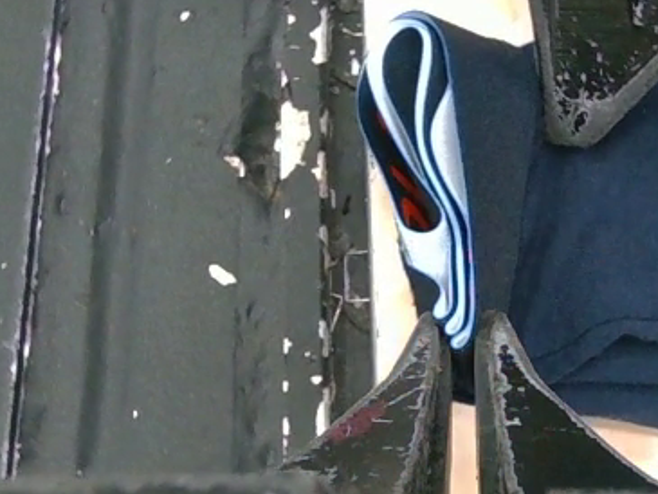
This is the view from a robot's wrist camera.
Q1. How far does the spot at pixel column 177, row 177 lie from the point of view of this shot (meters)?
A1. 0.185

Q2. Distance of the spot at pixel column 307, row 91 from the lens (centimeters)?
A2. 19.2

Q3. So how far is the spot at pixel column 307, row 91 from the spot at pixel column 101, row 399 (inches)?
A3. 3.2

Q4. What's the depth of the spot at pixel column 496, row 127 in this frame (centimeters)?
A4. 16.4

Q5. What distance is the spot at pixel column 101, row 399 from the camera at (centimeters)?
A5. 17.2

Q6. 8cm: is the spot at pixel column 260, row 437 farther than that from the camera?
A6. yes

